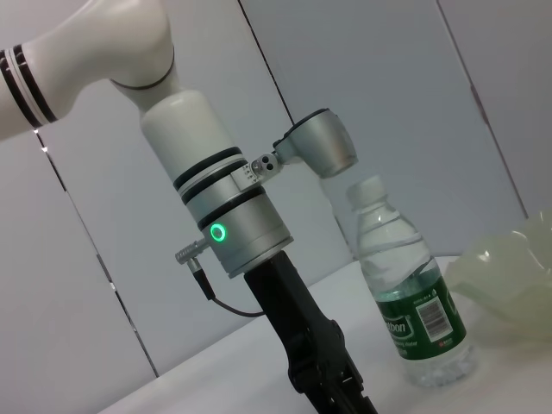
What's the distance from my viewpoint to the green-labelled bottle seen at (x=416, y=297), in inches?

16.2

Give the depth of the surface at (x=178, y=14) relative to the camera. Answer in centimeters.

88.6

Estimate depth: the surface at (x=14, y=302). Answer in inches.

29.8

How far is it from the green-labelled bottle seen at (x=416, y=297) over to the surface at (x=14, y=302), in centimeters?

60.3

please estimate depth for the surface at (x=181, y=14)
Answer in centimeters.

88.8

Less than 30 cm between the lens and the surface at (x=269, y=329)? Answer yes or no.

No.

